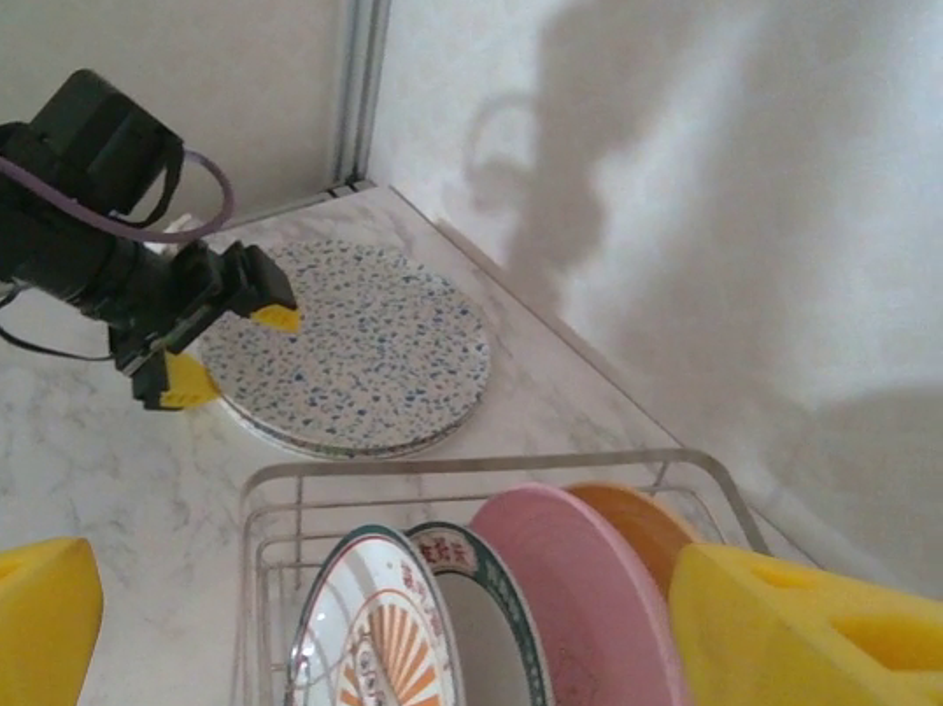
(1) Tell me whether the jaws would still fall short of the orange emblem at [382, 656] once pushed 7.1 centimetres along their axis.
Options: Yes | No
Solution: Yes
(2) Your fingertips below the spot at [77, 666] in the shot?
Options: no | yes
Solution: no
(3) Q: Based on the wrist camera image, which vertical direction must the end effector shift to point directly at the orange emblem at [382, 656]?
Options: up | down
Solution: down
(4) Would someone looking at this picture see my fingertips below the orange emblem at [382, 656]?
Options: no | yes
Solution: no
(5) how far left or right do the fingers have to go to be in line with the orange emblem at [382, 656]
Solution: Left: 0.2 centimetres
